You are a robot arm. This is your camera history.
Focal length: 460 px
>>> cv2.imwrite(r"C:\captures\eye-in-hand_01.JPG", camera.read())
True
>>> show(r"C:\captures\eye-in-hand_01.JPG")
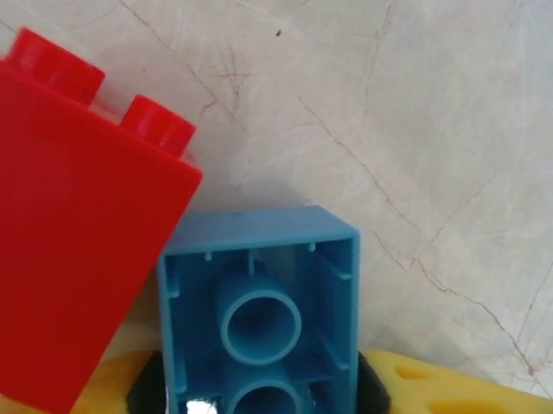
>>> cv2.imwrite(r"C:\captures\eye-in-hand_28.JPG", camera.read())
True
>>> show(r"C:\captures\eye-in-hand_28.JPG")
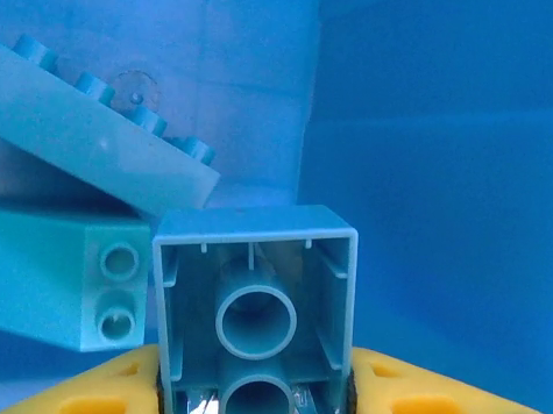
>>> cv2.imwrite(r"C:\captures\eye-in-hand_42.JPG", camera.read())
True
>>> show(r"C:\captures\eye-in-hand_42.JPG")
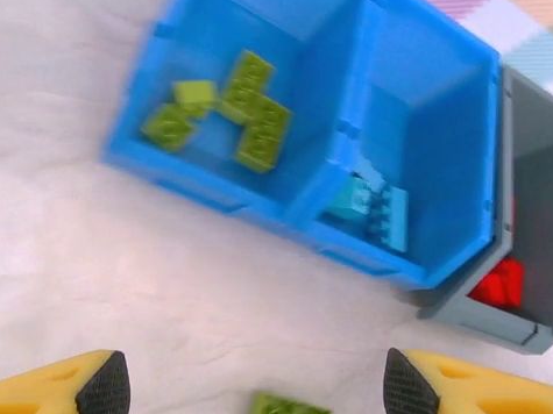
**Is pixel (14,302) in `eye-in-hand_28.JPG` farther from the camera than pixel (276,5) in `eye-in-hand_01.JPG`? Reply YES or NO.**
YES

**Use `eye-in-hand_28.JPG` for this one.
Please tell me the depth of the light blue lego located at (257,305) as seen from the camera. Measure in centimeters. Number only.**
8.4

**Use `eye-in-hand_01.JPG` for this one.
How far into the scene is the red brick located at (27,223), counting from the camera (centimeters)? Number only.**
5.3

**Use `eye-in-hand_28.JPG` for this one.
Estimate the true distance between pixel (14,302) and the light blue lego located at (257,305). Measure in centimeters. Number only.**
6.9

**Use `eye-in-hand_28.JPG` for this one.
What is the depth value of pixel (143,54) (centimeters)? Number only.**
14.1

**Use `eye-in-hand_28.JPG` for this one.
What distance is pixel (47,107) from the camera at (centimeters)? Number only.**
10.3

